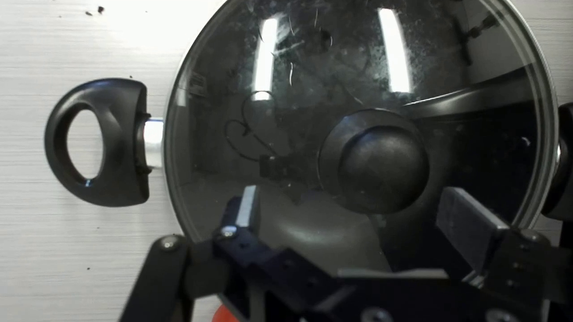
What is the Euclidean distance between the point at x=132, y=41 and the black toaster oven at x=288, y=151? not in frame
What's the distance to the point at x=62, y=106 from the camera position? approximately 19.6 cm
Estimate how far from the lens the dark knob is. approximately 17.4 cm
Please report the distance between the lens and the point at x=238, y=295. approximately 11.4 cm
